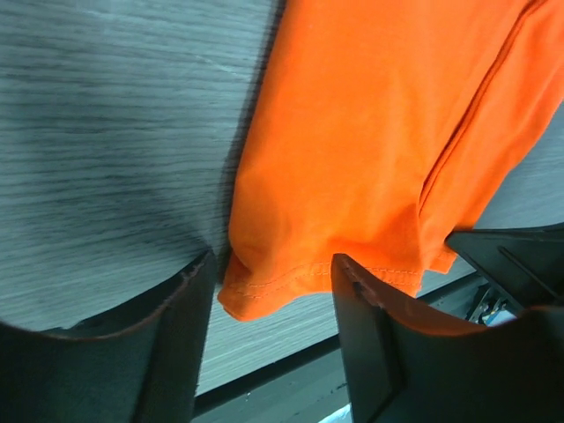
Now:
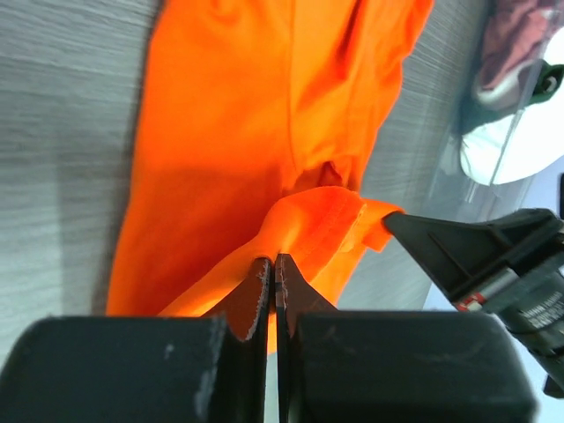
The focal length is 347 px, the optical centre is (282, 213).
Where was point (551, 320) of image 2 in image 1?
out of view
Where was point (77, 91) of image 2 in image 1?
out of view
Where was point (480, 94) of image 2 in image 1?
out of view
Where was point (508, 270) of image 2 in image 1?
out of view
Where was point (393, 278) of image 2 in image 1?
out of view
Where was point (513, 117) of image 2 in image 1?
out of view
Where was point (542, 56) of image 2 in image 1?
out of view
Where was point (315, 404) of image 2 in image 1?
on the gripper
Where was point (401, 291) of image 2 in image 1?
out of view
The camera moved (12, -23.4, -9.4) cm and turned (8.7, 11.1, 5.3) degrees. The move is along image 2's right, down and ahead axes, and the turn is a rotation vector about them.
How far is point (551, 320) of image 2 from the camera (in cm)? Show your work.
In image 1: out of view, so can't triangulate
Depth ~ 25.3 cm
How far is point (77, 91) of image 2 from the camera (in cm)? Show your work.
In image 1: out of view, so can't triangulate
Depth ~ 14.8 cm
